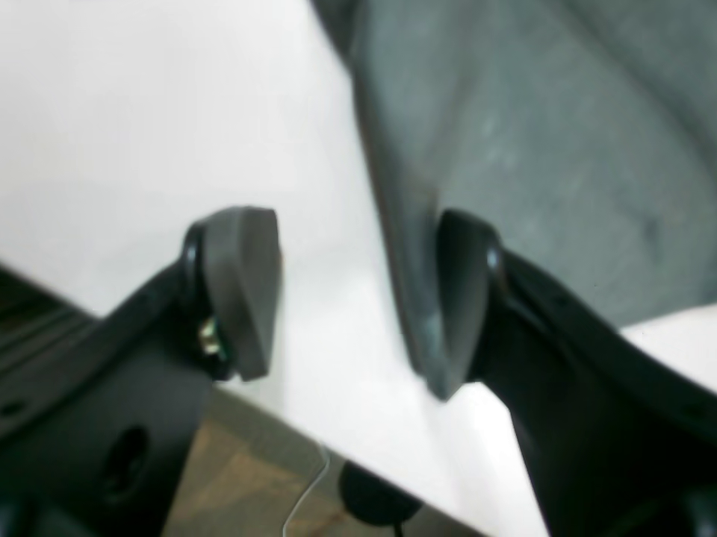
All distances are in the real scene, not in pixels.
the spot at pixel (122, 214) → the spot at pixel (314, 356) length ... 0.07 metres.
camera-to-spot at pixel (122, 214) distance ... 0.12 metres.
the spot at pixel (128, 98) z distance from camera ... 0.11 metres.
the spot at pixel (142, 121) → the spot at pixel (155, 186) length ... 0.02 metres.
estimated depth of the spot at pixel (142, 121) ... 0.11 metres.
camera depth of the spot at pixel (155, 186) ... 0.12 metres.
